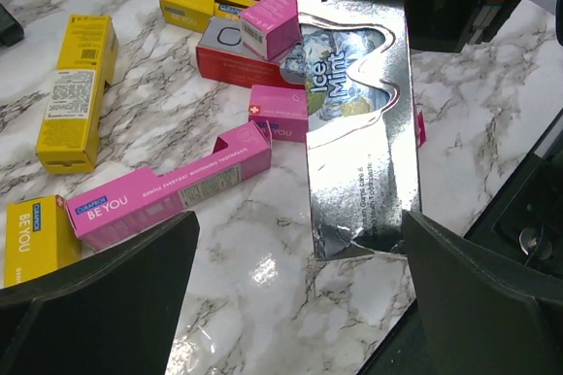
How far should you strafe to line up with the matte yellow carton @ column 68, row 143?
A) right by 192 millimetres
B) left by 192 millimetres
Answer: B
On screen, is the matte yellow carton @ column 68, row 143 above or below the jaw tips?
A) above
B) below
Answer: A
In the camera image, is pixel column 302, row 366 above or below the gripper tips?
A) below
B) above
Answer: A
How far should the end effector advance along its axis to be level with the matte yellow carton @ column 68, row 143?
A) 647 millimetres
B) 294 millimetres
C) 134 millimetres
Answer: C
